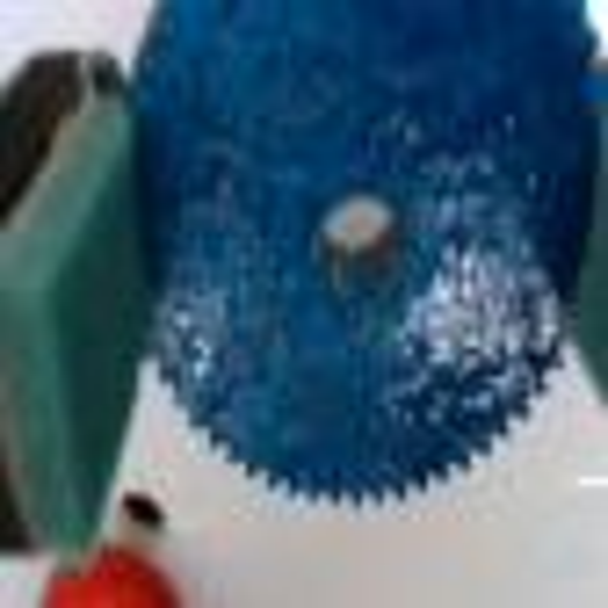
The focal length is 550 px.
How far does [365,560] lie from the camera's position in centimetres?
35.7

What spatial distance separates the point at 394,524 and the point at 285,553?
0.254ft

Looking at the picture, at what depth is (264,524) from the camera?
0.353 metres

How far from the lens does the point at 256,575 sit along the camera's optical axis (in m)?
0.362

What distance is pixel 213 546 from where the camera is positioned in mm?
357

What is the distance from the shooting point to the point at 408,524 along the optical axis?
348 millimetres

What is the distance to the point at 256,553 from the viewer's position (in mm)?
357

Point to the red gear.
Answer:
[104,568]

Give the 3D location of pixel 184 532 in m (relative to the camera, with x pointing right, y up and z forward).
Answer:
(-0.085, -0.158, 0.357)

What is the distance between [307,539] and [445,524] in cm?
9.4

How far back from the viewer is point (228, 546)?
35.6cm

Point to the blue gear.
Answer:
(343, 256)

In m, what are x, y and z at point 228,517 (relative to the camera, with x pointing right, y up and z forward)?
(-0.054, -0.145, 0.354)

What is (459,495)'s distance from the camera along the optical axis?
0.345 m
